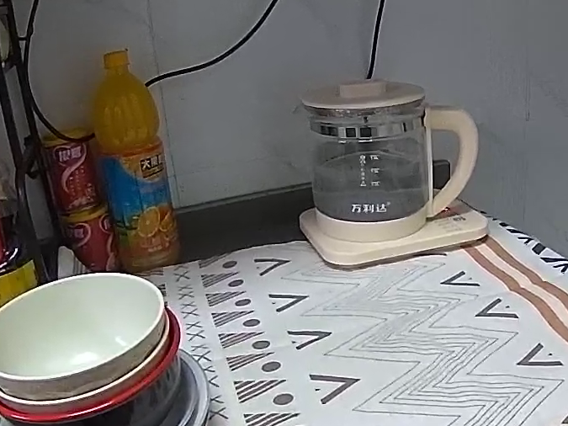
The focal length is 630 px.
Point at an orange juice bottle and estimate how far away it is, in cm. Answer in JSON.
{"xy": [124, 123], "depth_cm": 69.3}
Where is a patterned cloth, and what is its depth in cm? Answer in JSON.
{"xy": [376, 401], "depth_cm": 53.9}
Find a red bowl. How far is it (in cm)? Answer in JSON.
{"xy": [133, 389], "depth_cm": 41.5}
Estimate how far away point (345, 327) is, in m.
0.641
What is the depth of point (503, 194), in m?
1.014
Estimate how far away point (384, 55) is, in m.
0.839
